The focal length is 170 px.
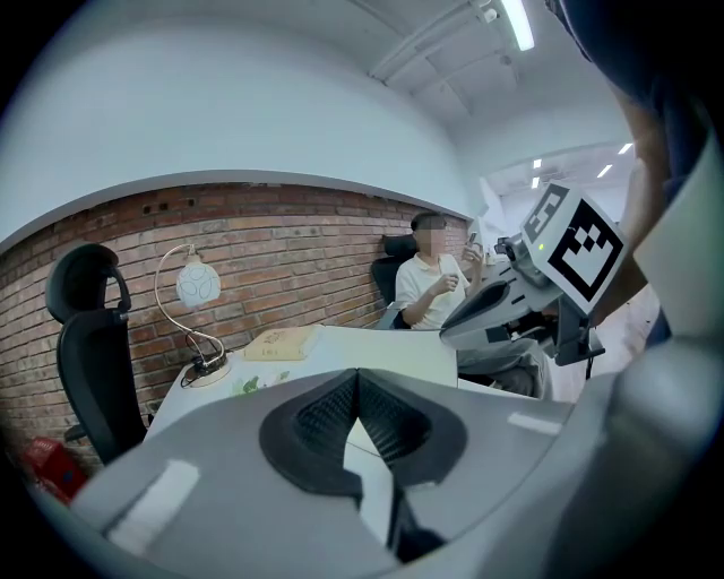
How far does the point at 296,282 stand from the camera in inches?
30.14

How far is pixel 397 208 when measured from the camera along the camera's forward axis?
1.239 m

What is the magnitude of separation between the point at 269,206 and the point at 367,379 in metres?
0.835

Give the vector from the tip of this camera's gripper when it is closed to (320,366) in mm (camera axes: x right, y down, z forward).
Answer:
(-105, 156, 310)

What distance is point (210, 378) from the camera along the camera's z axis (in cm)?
36.2

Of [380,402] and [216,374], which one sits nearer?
[380,402]

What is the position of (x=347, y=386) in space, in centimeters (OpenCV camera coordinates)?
(-0.6, 5.7, 9.0)

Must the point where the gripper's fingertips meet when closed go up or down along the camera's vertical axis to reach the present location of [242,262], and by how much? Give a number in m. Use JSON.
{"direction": "up", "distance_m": 0.156}

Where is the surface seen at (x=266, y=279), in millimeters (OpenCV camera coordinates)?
(-392, -34, 681)

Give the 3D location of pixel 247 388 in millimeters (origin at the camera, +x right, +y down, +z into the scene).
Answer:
(-195, 179, 245)

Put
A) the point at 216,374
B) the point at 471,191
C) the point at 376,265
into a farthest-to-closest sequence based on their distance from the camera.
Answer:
the point at 471,191 → the point at 376,265 → the point at 216,374

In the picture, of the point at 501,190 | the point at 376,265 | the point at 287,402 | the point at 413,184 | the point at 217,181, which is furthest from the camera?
the point at 501,190

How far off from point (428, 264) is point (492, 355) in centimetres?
57.2

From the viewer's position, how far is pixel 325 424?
0.227 ft

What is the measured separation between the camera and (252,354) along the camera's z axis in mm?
472

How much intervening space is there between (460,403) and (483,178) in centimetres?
331.7

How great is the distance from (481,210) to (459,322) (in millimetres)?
2970

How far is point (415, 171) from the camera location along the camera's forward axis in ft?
3.984

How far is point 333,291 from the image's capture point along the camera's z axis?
0.881 meters

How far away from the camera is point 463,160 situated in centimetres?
212.8

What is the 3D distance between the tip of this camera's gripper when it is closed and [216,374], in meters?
0.533

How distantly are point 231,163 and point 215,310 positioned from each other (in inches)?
22.28

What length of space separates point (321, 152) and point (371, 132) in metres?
0.525

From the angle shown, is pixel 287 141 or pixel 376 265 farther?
pixel 376 265

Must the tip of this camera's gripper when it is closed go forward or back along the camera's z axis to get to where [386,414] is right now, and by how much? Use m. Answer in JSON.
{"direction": "back", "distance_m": 0.036}

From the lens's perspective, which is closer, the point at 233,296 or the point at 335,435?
the point at 335,435

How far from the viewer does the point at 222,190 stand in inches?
21.70
